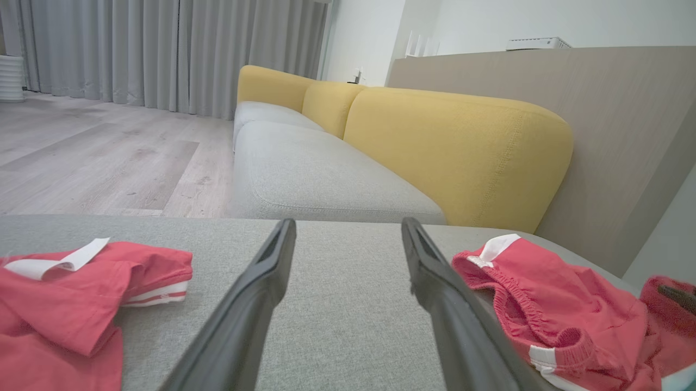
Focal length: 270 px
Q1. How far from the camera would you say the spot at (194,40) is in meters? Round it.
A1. 2.81 m

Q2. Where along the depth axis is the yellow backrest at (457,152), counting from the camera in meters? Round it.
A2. 0.82 m

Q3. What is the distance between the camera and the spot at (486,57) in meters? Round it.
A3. 1.10 m

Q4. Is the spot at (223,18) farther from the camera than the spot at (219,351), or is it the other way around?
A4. the spot at (223,18)

